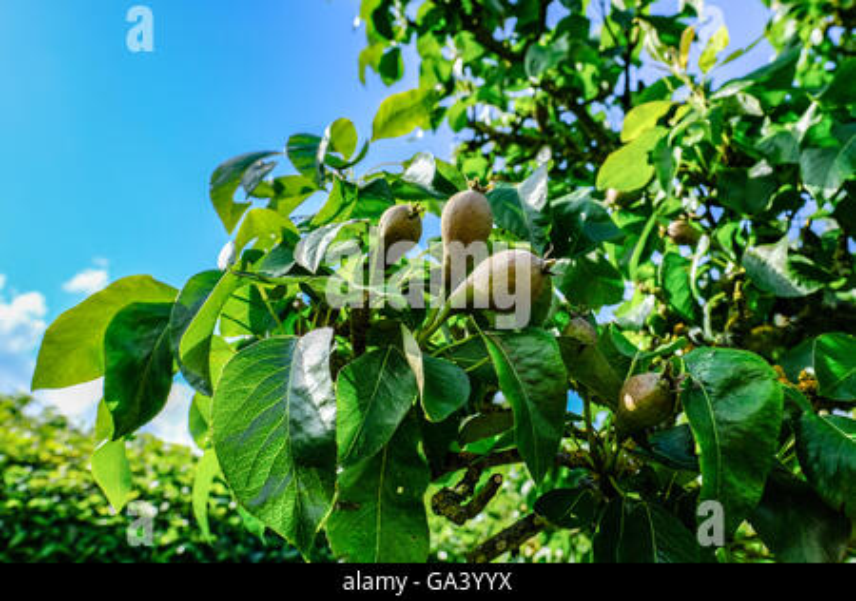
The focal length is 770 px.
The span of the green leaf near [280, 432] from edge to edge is 38 mm.
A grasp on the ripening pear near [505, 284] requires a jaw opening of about 20 mm.
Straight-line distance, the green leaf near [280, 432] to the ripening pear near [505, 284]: 90 mm.
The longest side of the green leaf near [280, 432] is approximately 68 mm.
